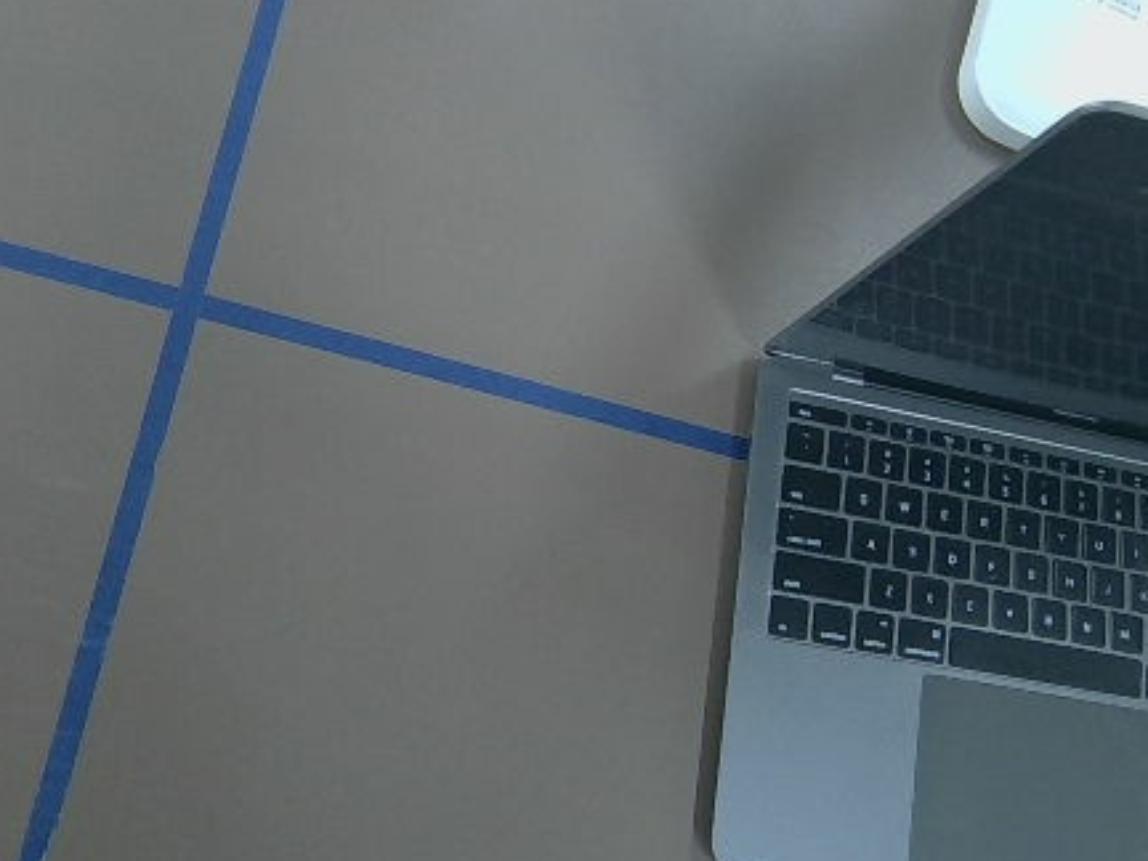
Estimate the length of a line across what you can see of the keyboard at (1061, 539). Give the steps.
Real size ≈ 10.4 cm
Edge pixels: (1037, 680), (1076, 455)
Size in the image = √((1076 − 1037)² + (680 − 455)²) = 228 px
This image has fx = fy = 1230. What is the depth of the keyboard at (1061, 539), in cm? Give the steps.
Depth = focal length × real size / size in the image = 1230 × 10.4 / 228 = 56.1 cm
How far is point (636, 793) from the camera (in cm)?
49.3
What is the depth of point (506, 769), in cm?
48.5
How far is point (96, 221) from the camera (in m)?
0.491
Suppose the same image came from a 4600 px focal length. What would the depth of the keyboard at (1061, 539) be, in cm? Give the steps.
Depth = focal length × real size / size in the image = 4600 × 10.4 / 228 = 209.8 cm
